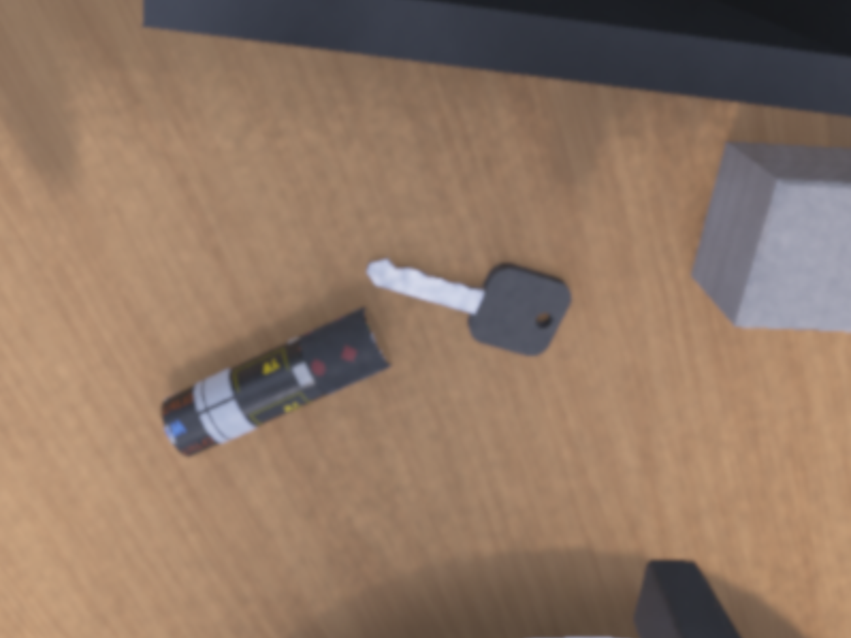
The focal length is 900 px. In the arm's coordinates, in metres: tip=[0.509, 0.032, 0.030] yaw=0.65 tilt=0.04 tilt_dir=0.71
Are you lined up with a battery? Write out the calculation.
Battery: at (276, 383)
Going straight down, the gripper lands at: (313, 341)
Error right in the picture ~ -0.007 m
Error up in the picture ~ -0.008 m
Picture right, in the arm's axes = (cos(yaw), sin(yaw)) = (cos(0.65), sin(0.65)) = (0.796, 0.605)
Picture up, in the arm's axes = (-sin(yaw), cos(yaw)) = (-0.605, 0.796)
Move = error right * picture right + error up * picture up = -0.007 * (0.796, 0.605) + (-0.008) * (-0.605, 0.796) = (-0.001, -0.011) m
Goal = tip + move = (0.509, 0.032) + (-0.001, -0.011) = (0.508, 0.021) m
Length of the move = sqrt((-0.001)**2 + (-0.011)**2) = 0.011 m
Lined up (within 0.02 m)? 0.011 < 0.02, so yes
